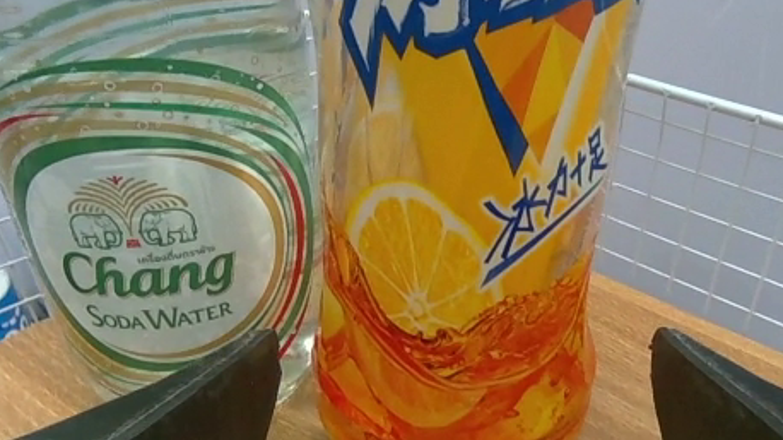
The Euclidean distance from the gripper fingertips to the orange tea bottle near (469,185) is 58mm.
